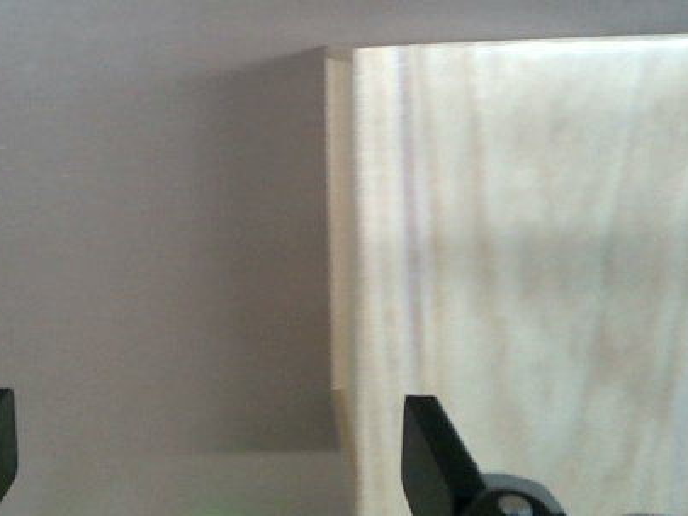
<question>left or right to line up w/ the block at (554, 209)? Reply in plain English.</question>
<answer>To grasp the block at (554, 209), the jaws have to slide right.</answer>
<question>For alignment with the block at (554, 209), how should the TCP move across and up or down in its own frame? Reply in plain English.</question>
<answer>In the gripper's own frame, pointing the fingers straight at the block at (554, 209) calls for a shift of 196 mm to the right and 25 mm up.</answer>
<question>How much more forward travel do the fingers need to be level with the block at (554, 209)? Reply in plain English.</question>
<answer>In the gripper's forward direction, the gap from the tips to the block at (554, 209) measures 243 mm.</answer>
